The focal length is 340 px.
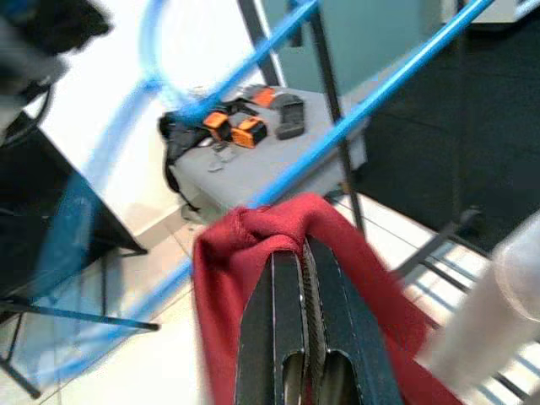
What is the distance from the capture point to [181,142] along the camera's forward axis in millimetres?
1063

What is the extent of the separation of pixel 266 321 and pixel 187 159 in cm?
101.4

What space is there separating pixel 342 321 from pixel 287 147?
89.2 centimetres

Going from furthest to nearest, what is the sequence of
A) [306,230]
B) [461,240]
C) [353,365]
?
[461,240] > [306,230] > [353,365]

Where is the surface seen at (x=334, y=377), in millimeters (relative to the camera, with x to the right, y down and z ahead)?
(12, 35, 66)

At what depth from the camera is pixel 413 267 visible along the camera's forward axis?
781 millimetres

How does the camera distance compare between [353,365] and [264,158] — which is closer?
[353,365]

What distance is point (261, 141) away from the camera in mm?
996

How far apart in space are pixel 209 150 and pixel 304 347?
3.289ft

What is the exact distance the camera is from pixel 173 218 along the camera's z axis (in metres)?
1.269

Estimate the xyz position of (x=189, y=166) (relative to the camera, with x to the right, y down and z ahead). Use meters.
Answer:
(-0.249, -0.095, 1.024)

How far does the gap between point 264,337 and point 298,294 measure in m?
0.013

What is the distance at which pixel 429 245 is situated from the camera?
0.802 metres

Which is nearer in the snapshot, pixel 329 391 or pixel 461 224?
pixel 329 391

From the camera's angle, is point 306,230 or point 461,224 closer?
point 306,230

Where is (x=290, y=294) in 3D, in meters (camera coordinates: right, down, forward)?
(0.004, 0.022, 0.076)

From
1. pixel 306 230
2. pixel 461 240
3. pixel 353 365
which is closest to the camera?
pixel 353 365

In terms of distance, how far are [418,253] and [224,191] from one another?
0.504 m

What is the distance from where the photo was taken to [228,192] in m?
0.894

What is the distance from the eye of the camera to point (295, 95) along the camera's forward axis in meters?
1.094

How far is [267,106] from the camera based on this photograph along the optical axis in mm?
1119

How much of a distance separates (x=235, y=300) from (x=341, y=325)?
0.176 feet

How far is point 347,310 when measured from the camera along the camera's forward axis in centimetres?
7.4
